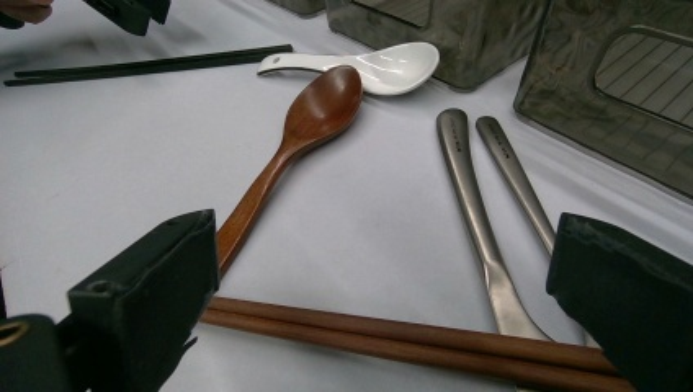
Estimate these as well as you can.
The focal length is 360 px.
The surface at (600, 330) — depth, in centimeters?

7.7 cm

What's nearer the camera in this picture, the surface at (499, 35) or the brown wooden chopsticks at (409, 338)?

the brown wooden chopsticks at (409, 338)

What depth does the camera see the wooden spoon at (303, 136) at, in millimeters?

197 mm

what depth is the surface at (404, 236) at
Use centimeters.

16.1 cm

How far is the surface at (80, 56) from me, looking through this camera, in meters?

0.322 m

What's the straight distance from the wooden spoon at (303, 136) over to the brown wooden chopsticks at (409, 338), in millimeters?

121 mm

